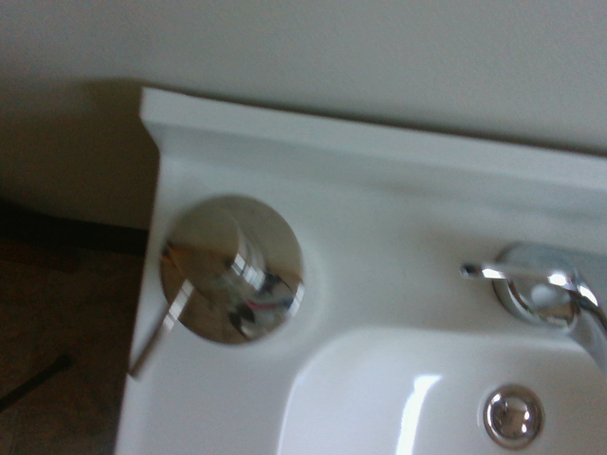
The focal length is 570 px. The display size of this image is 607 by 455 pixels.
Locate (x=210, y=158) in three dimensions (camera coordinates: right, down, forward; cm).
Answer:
(-6.4, -4.3, 38.9)

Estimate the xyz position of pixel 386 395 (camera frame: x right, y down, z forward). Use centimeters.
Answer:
(5.6, 11.9, 39.6)

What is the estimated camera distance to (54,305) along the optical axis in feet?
4.264

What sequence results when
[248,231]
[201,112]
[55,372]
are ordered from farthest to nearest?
[55,372]
[201,112]
[248,231]

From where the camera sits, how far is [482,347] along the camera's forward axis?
0.396 m

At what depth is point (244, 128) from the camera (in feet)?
1.138

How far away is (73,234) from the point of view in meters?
1.239

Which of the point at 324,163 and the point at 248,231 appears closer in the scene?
the point at 248,231

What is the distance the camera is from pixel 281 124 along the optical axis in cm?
34.6

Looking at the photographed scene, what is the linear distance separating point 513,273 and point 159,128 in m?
0.228

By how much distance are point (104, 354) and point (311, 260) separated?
1.035m

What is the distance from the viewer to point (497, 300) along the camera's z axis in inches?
15.31

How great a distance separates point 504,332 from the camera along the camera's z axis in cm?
38.7

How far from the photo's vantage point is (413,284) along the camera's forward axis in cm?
38.9

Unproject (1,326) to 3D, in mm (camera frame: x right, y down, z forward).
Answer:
(-677, 234, 1297)

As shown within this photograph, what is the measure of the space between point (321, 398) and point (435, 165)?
170 mm

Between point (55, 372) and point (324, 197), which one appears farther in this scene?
point (55, 372)

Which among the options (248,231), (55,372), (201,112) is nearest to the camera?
(248,231)

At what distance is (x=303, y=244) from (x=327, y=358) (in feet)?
0.257

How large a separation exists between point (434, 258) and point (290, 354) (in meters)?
0.117

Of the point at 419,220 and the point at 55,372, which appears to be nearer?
the point at 419,220

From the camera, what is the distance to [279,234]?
0.255 m

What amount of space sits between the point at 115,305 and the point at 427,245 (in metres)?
1.053
